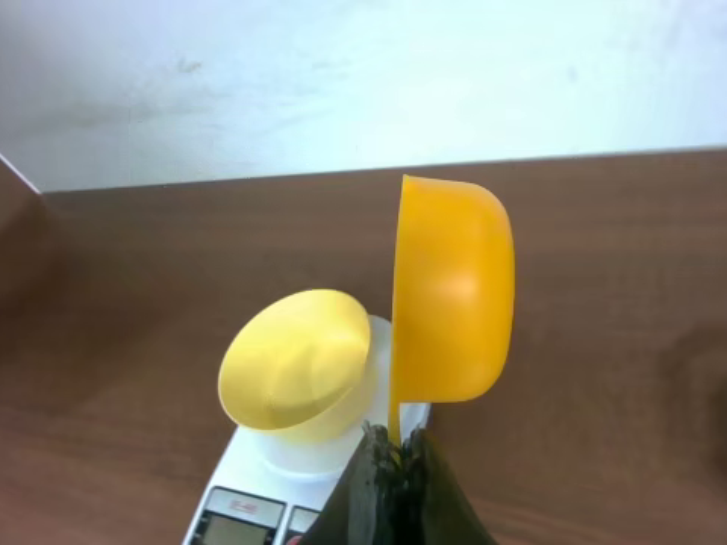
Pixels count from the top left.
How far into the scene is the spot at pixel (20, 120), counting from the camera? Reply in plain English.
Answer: I'd say 84.2 cm.
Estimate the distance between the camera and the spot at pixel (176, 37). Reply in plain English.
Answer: 61.2 cm from the camera.
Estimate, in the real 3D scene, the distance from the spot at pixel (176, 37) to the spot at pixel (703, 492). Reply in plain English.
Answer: ~68.7 cm
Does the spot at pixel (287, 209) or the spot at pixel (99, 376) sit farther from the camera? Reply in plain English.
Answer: the spot at pixel (287, 209)
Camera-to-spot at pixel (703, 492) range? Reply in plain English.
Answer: 28.0 cm from the camera.
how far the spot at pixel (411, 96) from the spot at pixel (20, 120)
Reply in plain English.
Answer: Close to 67.5 cm.
